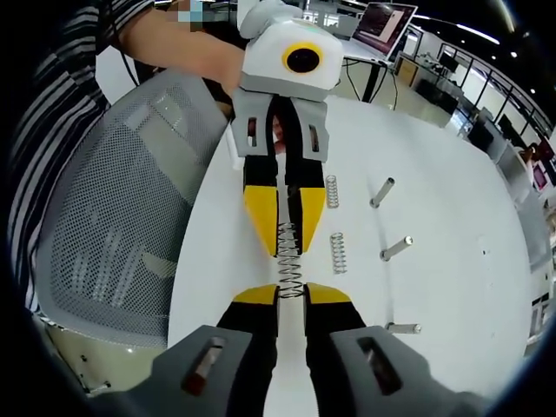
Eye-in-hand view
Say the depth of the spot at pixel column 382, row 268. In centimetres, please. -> 21.0 centimetres
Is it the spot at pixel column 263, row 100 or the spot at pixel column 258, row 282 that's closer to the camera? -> The spot at pixel column 263, row 100
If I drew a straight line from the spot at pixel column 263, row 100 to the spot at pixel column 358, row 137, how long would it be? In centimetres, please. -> 29.4 centimetres
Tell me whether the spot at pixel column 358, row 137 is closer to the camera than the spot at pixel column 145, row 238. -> No
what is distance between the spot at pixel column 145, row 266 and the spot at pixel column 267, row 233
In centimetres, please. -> 18.5 centimetres
